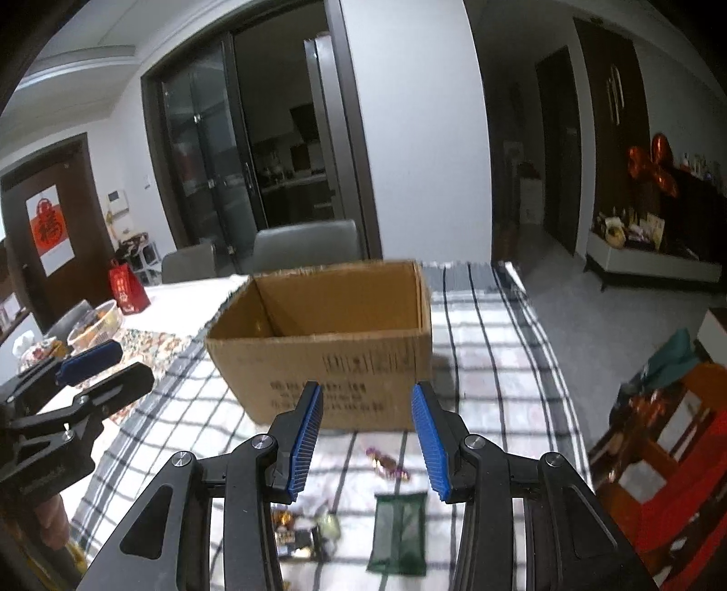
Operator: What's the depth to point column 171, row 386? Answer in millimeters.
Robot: The distance between the lens and point column 171, row 386 is 421 millimeters.
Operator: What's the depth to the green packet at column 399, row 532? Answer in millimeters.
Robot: The distance between the lens and the green packet at column 399, row 532 is 200 millimeters.
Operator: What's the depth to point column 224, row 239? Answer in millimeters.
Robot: The distance between the lens and point column 224, row 239 is 1768 millimeters.
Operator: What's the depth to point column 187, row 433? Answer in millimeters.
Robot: The distance between the lens and point column 187, row 433 is 330 millimeters.
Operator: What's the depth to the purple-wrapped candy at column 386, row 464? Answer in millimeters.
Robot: The distance between the lens and the purple-wrapped candy at column 386, row 464 is 263 millimeters.
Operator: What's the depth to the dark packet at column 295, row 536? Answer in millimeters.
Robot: The distance between the lens and the dark packet at column 295, row 536 is 202 millimeters.
